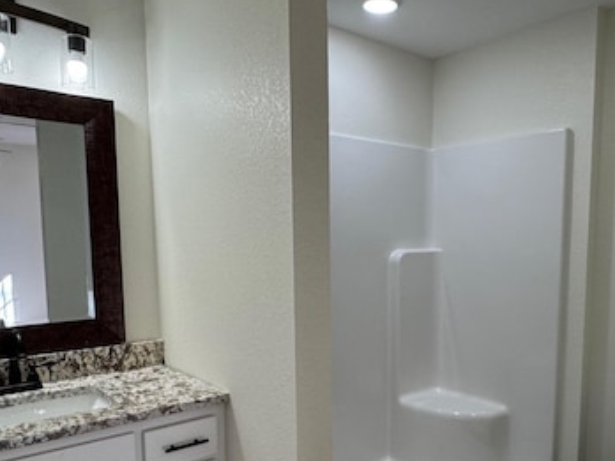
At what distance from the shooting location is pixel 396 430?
9.21ft

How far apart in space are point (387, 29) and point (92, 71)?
1354 millimetres

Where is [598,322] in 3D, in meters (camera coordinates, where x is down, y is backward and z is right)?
(0.43, -2.36, 1.38)

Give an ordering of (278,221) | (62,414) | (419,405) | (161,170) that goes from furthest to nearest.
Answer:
1. (419,405)
2. (161,170)
3. (62,414)
4. (278,221)

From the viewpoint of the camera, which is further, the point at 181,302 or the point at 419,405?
the point at 419,405

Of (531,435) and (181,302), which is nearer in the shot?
(181,302)

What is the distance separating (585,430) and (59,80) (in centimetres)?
269

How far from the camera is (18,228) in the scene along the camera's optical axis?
6.72 feet

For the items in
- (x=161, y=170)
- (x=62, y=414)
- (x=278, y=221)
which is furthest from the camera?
(x=161, y=170)

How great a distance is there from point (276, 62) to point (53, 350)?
1.35 meters

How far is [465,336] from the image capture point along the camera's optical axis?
282 centimetres

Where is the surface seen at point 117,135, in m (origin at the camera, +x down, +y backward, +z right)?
(-0.35, -2.25, -0.72)

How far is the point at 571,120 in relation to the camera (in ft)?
8.03

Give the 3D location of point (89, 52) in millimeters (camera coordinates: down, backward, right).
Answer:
(-635, -2190, -780)

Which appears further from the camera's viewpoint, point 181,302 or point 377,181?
point 377,181

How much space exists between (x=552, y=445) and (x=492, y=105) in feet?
5.78

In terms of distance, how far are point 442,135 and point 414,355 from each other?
1.27 meters

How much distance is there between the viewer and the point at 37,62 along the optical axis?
2115 millimetres

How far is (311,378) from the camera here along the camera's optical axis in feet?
4.78

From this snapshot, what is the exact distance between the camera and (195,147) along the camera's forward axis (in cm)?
196

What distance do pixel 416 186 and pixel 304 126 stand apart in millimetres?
1643

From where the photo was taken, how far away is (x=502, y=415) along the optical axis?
255cm

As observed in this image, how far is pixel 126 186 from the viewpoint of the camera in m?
2.26
